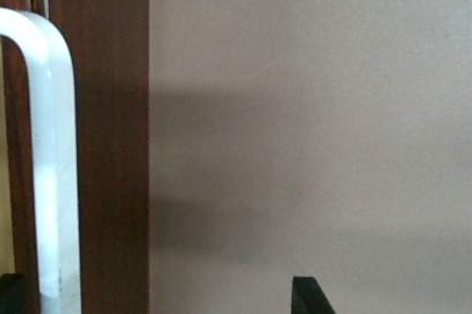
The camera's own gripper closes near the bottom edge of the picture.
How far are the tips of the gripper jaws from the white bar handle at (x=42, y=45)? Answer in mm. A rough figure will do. 99 mm.
